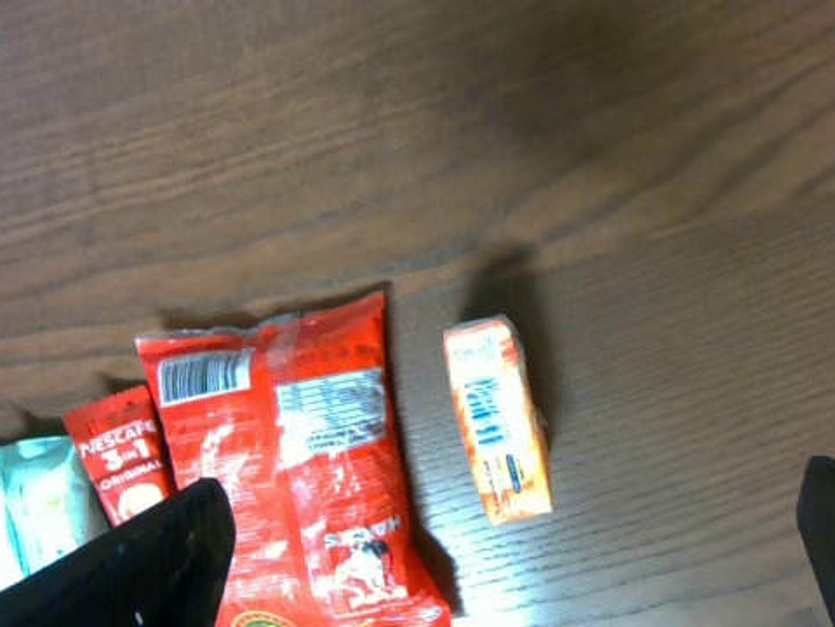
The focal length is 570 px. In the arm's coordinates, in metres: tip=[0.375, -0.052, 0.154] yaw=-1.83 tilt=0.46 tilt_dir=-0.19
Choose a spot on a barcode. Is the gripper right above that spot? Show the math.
Barcode: pixel (199, 375)
Spot straight below the gripper: (513, 415)
Error right in the image ≈ -0.132 m
Error up in the image ≈ 0.011 m
Image right, in the arm's axes = (cos(yaw), sin(yaw)) = (cos(-1.83), sin(-1.83)) = (-0.256, -0.967)
Image up, in the arm's axes = (-sin(yaw), cos(yaw)) = (0.967, -0.256)
Move = error right × image right + error up × image up = -0.132 × (-0.256, -0.967) + 0.011 × (0.967, -0.256) = (0.044, 0.125) m
New position = tip + move = (0.375, -0.052) + (0.044, 0.125) = (0.419, 0.073) m
Distance to move = √(0.044² + 0.125²) = 0.133 m
Lined up (within 0.02 m)? 0.133 ≥ 0.02, so no
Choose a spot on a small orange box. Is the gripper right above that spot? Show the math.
Small orange box: pixel (493, 401)
Spot straight below the gripper: (513, 415)
Error right in the image ≈ -0.008 m
Error up in the image ≈ 0.005 m
Image right, in the arm's axes = (cos(yaw), sin(yaw)) = (cos(-1.83), sin(-1.83)) = (-0.256, -0.967)
Image up, in the arm's axes = (-sin(yaw), cos(yaw)) = (0.967, -0.256)
Move = error right × image right + error up × image up = -0.008 × (-0.256, -0.967) + 0.005 × (0.967, -0.256) = (0.007, 0.006) m
New position = tip + move = (0.375, -0.052) + (0.007, 0.006) = (0.382, -0.046) m
Distance to move = √(0.007² + 0.006²) = 0.009 m
Lined up (within 0.02 m)? 0.009 < 0.02, so yes
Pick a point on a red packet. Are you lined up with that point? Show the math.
Red packet: pixel (113, 429)
Spot straight below the gripper: (513, 415)
Error right in the image ≈ -0.178 m
Error up in the image ≈ -0.014 m
Image right, in the arm's axes = (cos(yaw), sin(yaw)) = (cos(-1.83), sin(-1.83)) = (-0.256, -0.967)
Image up, in the arm's axes = (-sin(yaw), cos(yaw)) = (0.967, -0.256)
Move = error right × image right + error up × image up = -0.178 × (-0.256, -0.967) + (-0.014) × (0.967, -0.256) = (0.032, 0.176) m
New position = tip + move = (0.375, -0.052) + (0.032, 0.176) = (0.407, 0.124) m
Distance to move = √(0.032² + 0.176²) = 0.179 m
Lined up (within 0.02 m)? 0.179 ≥ 0.02, so no
